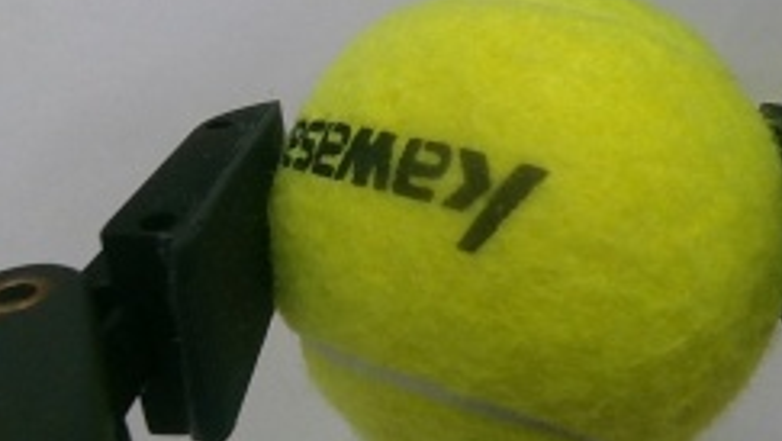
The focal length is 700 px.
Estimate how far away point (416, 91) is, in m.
0.083
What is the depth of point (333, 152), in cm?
8.8
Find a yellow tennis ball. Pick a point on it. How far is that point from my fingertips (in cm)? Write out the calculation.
Where the fingertips would meet: at (503, 182), depth ≈ 10.8 cm
Yellow tennis ball: at (532, 226), depth ≈ 7.5 cm
Forward = object depth - fingertip depth = 7.5 - 10.8 = -3.3 cm
Right of the fingertips ≈ 0.2 cm
Down from the fingertips ≈ 0.6 cm
Straight-line distance = sqrt(forward^2 + right^2 + down^2) = sqrt((-3.3)^2 + 0.2^2 + 0.6^2) = 3.4 cm
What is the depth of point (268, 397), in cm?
16.9
